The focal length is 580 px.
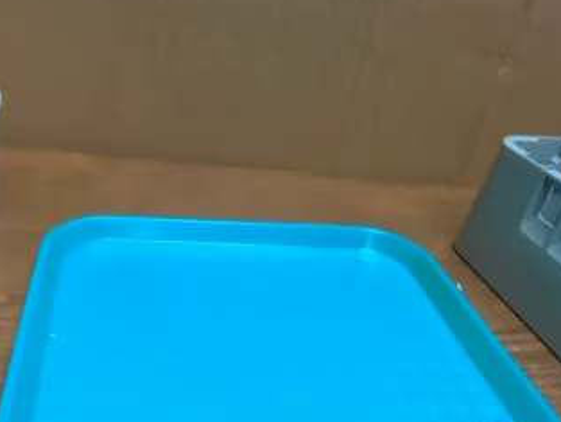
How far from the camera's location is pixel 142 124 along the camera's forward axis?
584mm

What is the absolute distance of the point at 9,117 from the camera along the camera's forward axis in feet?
1.831

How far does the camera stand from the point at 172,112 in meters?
0.584

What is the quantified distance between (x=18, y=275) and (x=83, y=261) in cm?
4.6

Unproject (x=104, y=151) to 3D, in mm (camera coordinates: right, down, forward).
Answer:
(-182, -62, 591)

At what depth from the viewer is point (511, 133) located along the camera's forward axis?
2.156 ft

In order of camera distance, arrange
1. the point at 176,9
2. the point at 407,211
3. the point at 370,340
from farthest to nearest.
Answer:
1. the point at 407,211
2. the point at 176,9
3. the point at 370,340

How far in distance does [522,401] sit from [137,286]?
0.248 meters

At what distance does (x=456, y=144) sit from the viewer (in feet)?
2.144

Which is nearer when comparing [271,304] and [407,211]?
[271,304]

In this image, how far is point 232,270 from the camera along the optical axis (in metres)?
0.432

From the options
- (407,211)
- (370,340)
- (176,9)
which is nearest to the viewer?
(370,340)

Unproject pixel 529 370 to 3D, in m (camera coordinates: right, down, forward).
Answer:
(0.163, 0.106, 0.403)

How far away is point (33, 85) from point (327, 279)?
341 mm

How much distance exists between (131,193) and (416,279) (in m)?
0.256

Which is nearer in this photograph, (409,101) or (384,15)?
(384,15)

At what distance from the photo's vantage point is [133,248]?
0.433 m

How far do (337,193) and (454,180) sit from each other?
15.1 cm

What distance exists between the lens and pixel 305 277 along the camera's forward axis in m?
0.442

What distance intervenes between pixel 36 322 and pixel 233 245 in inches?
6.99

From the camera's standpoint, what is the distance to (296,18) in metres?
0.562

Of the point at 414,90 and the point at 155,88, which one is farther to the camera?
the point at 414,90

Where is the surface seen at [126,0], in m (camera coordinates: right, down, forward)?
(-0.141, -0.192, 0.528)
